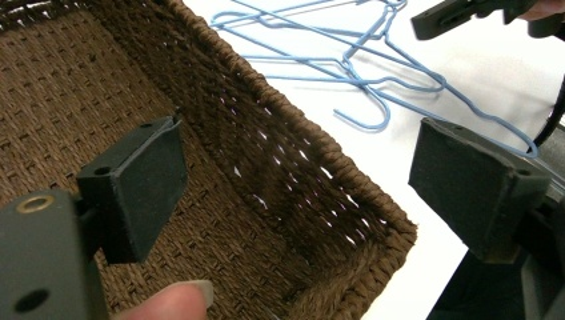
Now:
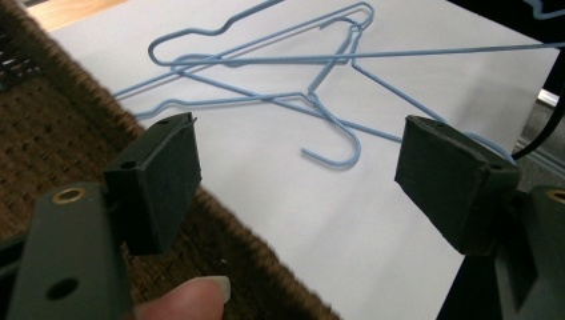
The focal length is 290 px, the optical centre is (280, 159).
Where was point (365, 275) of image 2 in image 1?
hidden
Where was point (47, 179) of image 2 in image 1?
[90, 103]
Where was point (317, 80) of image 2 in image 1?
[352, 50]
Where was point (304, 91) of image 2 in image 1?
[339, 58]
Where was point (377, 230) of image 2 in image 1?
[402, 189]
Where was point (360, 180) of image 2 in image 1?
[388, 144]
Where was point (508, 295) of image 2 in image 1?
on the gripper
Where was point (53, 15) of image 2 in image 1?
out of view
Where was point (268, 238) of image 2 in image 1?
hidden
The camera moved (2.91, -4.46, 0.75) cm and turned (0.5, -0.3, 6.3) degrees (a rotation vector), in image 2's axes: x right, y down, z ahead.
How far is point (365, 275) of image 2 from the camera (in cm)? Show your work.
In image 1: hidden, so can't triangulate
Estimated depth ≈ 23.2 cm
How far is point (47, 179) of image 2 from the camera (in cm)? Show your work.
In image 1: (90, 103)
Lens distortion: small
With the camera's turn undone = (90, 103) rotated by (-0.5, 0.3, -6.3) degrees = (88, 127)
Disparity in y = 127 − 179 = -52 px
Pixels from centre = 127 − 159 = -32 px
Depth = (focal length × move down − pixels from centre × move ahead) / disparity = (290 × (-4.46) − (-32) × 0.75) / (-52) = (-1293.4 − (-24)) / (-52) = -1269.4 / (-52) = 24.4 cm
